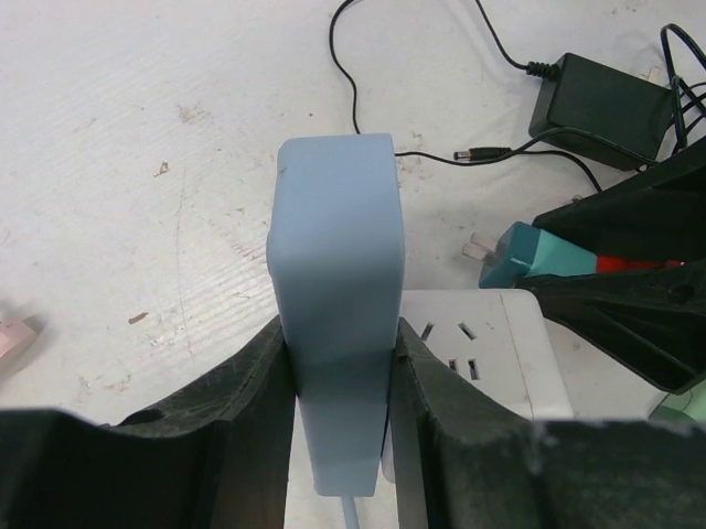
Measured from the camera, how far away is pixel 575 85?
276mm

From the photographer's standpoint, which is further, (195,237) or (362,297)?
(195,237)

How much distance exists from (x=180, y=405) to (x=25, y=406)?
27.4 centimetres

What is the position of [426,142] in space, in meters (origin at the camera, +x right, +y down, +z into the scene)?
(0.047, -0.077, 0.303)

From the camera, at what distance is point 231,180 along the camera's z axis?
297mm

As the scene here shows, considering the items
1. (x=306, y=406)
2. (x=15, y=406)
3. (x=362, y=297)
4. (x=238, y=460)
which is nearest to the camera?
(x=238, y=460)

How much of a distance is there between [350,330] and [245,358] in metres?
0.02

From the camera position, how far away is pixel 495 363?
15.3 centimetres

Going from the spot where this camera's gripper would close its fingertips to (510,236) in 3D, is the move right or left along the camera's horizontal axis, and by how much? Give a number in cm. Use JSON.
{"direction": "right", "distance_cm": 7.7}

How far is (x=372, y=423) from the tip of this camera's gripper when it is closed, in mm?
32

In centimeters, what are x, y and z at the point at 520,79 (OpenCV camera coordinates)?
(10.8, -11.9, 30.7)

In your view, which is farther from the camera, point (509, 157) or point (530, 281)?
point (509, 157)

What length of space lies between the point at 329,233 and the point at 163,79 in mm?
258

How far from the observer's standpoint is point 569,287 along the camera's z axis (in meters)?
0.20

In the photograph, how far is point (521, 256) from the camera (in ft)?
0.72

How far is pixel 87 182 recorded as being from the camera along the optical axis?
29.4cm

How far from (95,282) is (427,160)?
0.716 ft

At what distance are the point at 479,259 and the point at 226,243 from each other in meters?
0.16

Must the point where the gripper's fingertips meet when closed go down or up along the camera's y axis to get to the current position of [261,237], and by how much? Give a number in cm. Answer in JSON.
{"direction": "up", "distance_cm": 3.5}

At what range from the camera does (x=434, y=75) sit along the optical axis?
12.00 inches

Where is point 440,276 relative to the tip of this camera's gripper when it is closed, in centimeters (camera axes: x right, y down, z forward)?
(5.8, -1.1, 15.0)

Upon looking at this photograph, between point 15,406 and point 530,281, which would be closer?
point 530,281

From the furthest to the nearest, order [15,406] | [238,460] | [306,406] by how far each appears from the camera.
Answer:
[15,406], [306,406], [238,460]

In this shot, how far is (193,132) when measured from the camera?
0.976 ft

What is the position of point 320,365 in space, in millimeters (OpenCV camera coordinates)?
(-8, 25, 120)

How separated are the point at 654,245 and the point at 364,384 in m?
0.17

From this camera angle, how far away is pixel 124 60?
0.976 feet
